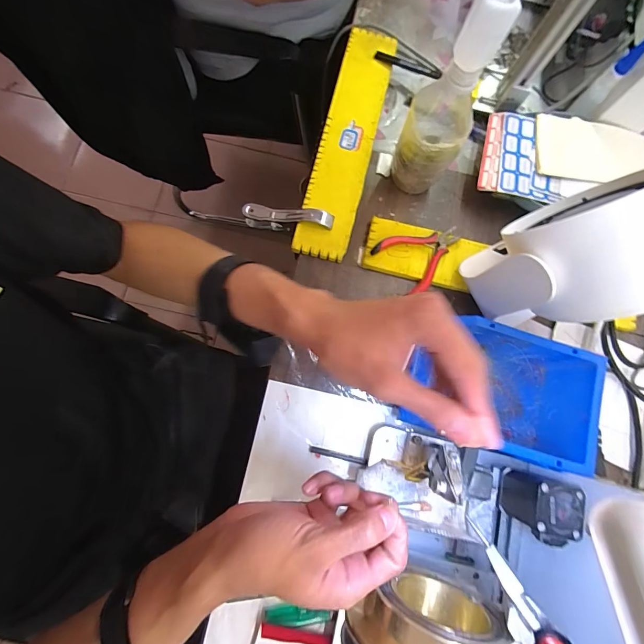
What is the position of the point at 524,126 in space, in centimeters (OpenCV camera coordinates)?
(25.7, -24.8, 45.3)

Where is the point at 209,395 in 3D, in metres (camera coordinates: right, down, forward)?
(-0.159, 0.104, 0.499)

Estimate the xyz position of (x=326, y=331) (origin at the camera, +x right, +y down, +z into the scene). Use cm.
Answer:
(0.3, 0.6, 22.7)

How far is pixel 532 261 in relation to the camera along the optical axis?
0.991ft

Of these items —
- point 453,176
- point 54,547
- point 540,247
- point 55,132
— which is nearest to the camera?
point 540,247

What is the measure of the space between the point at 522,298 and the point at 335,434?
0.774 ft

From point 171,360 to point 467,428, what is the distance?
424mm

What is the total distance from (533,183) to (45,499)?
672mm

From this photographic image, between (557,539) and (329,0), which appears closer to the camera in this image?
(557,539)

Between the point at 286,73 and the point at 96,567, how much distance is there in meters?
0.71

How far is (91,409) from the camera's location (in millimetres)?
438

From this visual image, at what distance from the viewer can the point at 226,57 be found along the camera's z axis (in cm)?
56.0

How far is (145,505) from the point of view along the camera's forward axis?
429 mm

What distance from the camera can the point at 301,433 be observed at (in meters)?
0.39

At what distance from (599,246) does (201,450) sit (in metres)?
0.48

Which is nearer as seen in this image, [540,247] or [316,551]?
[316,551]

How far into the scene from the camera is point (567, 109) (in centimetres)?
46.9

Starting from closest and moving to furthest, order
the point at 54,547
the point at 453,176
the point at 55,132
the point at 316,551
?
the point at 316,551, the point at 54,547, the point at 453,176, the point at 55,132

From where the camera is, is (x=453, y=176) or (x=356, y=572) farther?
(x=453, y=176)

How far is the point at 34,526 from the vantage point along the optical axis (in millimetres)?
379

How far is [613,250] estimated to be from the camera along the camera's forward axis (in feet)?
0.88

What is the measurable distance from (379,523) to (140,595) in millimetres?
170

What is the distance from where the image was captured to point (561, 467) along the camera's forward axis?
33.5 centimetres
